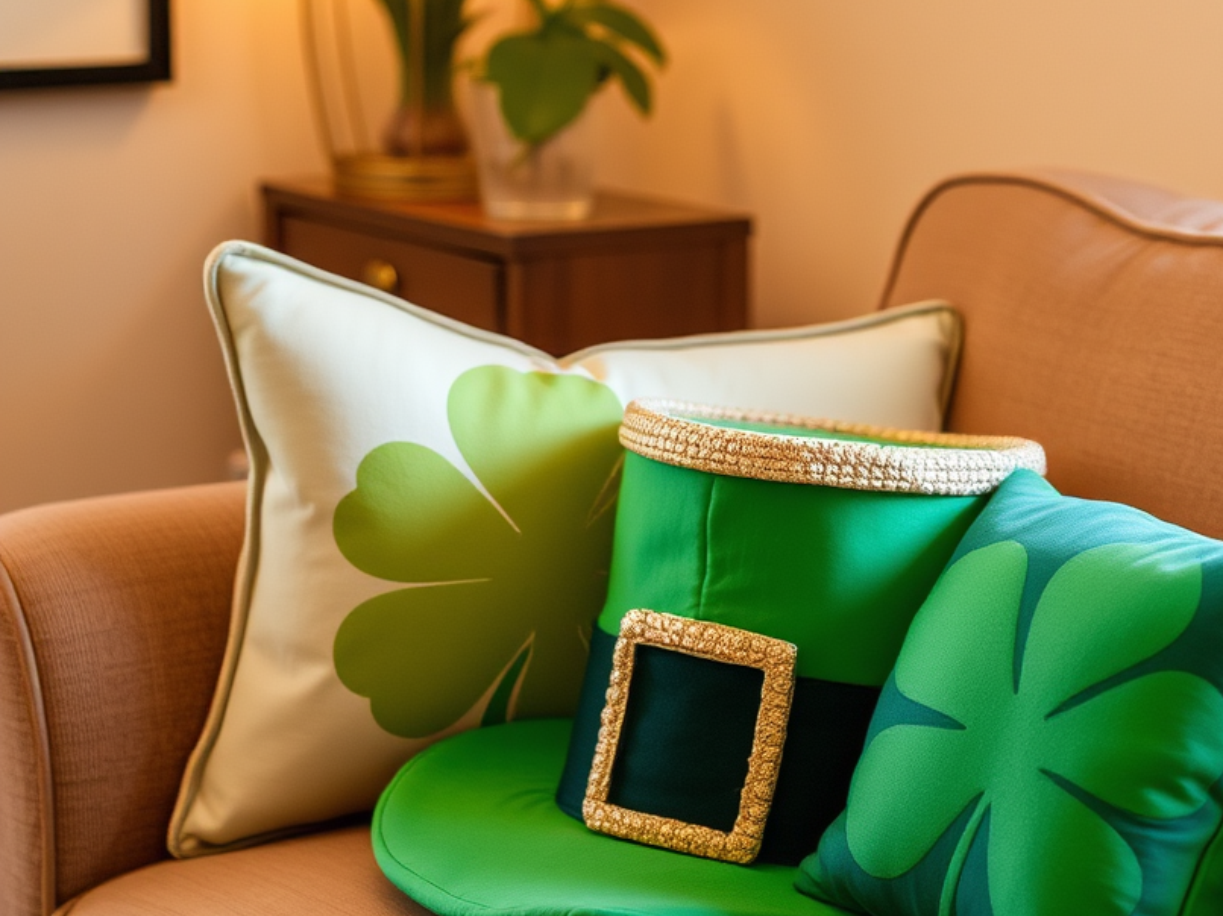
**Question:** What depth does the camera see the cream shamrock pillow near (445, 516) at, in metres? Round it. Leave out the unit.
**Answer:** 2.0

**Question:** What depth does the camera see the green four leaf clover pillow near (1087, 757) at, in metres? Round it. Leave out the unit.
**Answer:** 1.7

**Question:** What depth does the camera see the green leprechaun hat pillow near (703, 701) at, in metres? Round it. Leave out the unit.
**Answer:** 1.9

**Question:** What depth does the camera see the spot at pixel (266, 586) at, in metres? Round it. Leave out the unit.
**Answer:** 2.0

**Question:** What depth does the camera see the spot at pixel (668, 282) at, in metres? Round it. Leave out the unit.
**Answer:** 2.8

**Question:** What depth does the camera see the spot at pixel (768, 523) at, in metres? Round it. Leave out the unit.
**Answer:** 1.9

**Question:** How far back from the lens is the spot at pixel (176, 349), in metres? Round it. Leave out the unit.
**Answer:** 2.9

**Question:** Straight-line distance, the green four leaf clover pillow near (1087, 757) to the cream shamrock pillow near (445, 516), in metres? Round it. Leave out the unit.
**Answer:** 0.5

